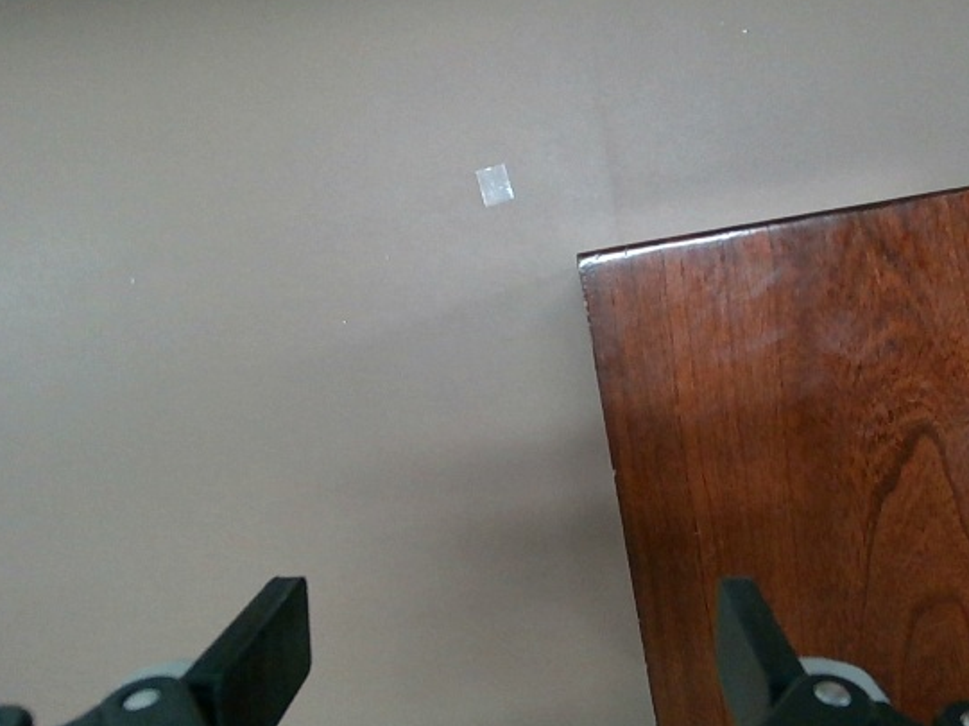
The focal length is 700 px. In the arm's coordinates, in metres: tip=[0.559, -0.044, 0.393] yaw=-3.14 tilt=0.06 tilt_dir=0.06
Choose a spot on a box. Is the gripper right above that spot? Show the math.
Box: at (857, 468)
Where the gripper would land: (575, 364)
Offset right in the picture ≈ 0.149 m
Offset up in the picture ≈ -0.025 m
Picture right, in the arm's axes = (cos(yaw), sin(yaw)) = (cos(-3.14), sin(-3.14)) = (-1.000, -0.002)
Picture up, in the arm's axes = (-sin(yaw), cos(yaw)) = (0.002, -1.000)
Move = offset right × picture right + offset up × picture up = 0.149 × (-1.000, -0.002) + (-0.025) × (0.002, -1.000) = (-0.149, 0.025) m
New position = tip + move = (0.559, -0.044) + (-0.149, 0.025) = (0.410, -0.019) m
Length of the move = √((-0.149)² + 0.025²) = 0.151 m
Lined up (within 0.02 m)? 0.151 ≥ 0.02, so no
